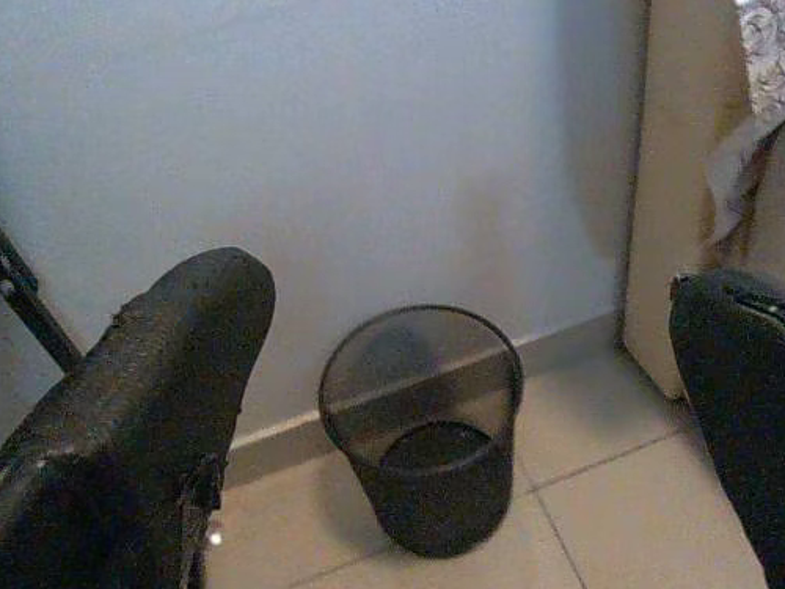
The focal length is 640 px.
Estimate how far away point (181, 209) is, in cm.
69.7
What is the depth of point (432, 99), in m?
0.718
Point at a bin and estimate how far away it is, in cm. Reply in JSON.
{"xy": [423, 429], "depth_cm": 94.6}
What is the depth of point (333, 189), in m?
0.743
